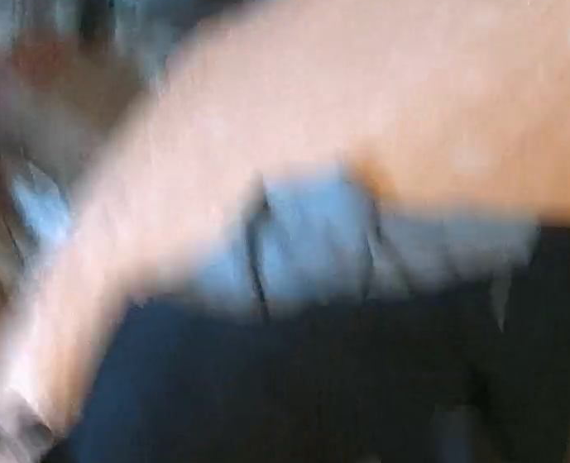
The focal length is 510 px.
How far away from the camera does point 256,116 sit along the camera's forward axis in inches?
28.91

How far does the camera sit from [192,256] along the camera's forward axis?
1.941 ft

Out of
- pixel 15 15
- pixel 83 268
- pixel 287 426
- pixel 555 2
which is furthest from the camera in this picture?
pixel 15 15

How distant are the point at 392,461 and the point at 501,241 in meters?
0.152

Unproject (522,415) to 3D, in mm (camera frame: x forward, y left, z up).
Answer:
(213, -112, -86)

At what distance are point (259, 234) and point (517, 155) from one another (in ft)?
0.777

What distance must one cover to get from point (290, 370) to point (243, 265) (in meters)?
0.142

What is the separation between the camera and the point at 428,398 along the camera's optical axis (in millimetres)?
253

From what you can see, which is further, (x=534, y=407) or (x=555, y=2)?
(x=555, y=2)

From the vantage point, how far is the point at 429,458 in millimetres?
229

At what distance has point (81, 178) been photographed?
191.3 cm

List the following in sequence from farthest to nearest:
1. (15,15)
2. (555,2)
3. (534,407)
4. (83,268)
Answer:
(15,15) → (83,268) → (555,2) → (534,407)

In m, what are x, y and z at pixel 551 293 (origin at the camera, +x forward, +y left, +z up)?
(0.250, -0.144, -0.031)

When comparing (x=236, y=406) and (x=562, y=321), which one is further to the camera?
(x=236, y=406)

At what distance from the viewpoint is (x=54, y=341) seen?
0.778 meters

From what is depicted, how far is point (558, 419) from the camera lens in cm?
20.0

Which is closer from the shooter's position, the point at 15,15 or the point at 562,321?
the point at 562,321

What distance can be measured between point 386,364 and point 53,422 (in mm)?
525

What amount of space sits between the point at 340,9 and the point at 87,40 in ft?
5.159

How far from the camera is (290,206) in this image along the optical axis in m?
0.472

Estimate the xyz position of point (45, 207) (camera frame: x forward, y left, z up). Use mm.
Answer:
(1867, 951, 121)

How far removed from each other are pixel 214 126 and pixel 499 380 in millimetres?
699

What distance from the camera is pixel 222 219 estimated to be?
59.9cm
